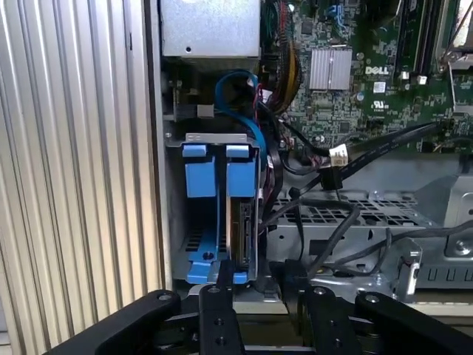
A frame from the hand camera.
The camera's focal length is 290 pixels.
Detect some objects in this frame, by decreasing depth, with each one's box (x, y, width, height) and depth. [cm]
- corrugated metal panel: [0, 0, 161, 354], 40.2 cm
- black cable: [280, 152, 36, 24], 34.8 cm
- black cable: [279, 120, 51, 37], 34.3 cm
- green motherboard: [287, 0, 186, 153], 33.1 cm
- corrugated metal panel: [310, 49, 43, 41], 31.7 cm
- black cable: [307, 201, 53, 78], 28.5 cm
- black cable: [294, 205, 11, 56], 28.4 cm
- black cable: [257, 101, 25, 42], 26.6 cm
- black cable: [324, 228, 68, 49], 26.1 cm
- black cable: [262, 139, 22, 81], 25.1 cm
- black cable: [334, 220, 139, 46], 24.6 cm

